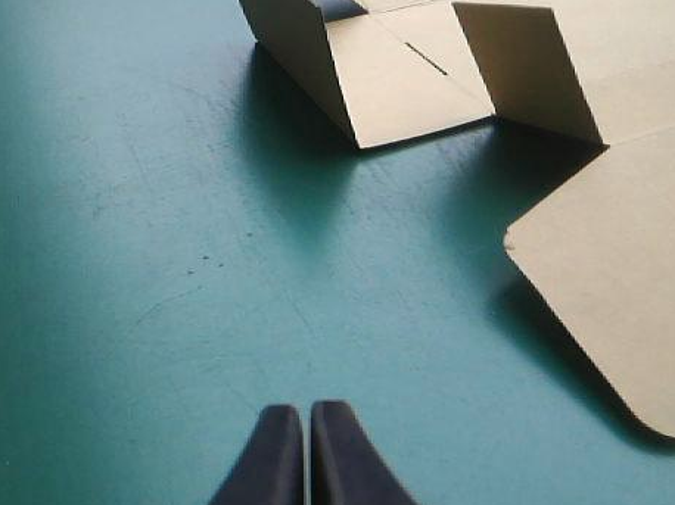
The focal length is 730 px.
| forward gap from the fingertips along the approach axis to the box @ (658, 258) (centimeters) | 27.4 |
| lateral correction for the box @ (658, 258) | right |
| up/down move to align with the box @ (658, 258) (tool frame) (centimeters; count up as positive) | -6.7 |
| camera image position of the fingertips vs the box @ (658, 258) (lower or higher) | lower |
